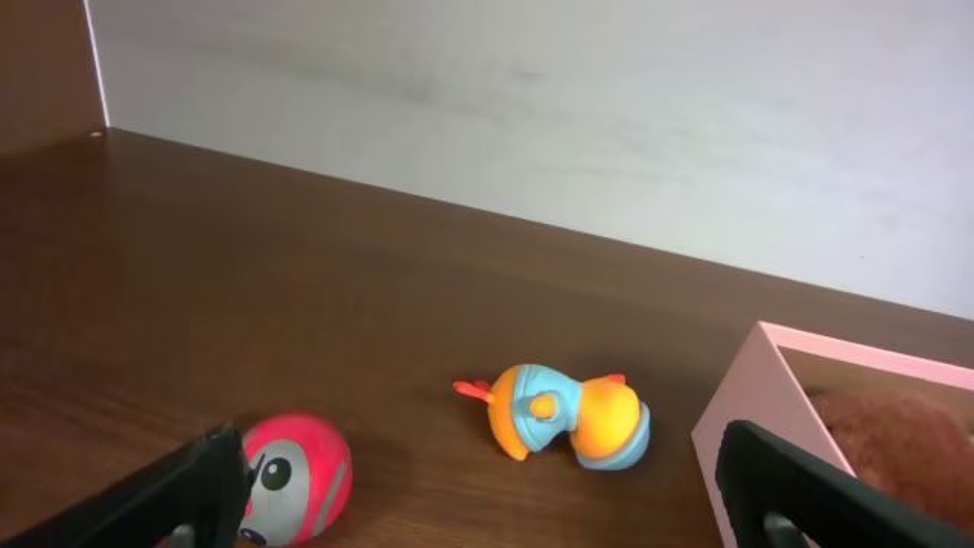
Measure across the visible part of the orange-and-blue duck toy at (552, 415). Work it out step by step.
Physical size ≈ 9.6 cm
Endpoints: (489, 408), (648, 427)
Size in pixels = √((648 - 489)² + (427 - 408)²) = 160 px
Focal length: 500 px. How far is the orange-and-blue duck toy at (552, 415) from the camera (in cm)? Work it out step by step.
Distance = focal length · physical size / size in pixels = 500 · 9.6 / 160 = 30.0 cm
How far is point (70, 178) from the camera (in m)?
0.513
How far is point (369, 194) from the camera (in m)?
0.607
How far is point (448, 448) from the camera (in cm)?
30.3
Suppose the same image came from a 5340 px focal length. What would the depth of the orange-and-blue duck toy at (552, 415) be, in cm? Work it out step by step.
Distance = focal length · physical size / size in pixels = 5340 · 9.6 / 160 = 320.4 cm
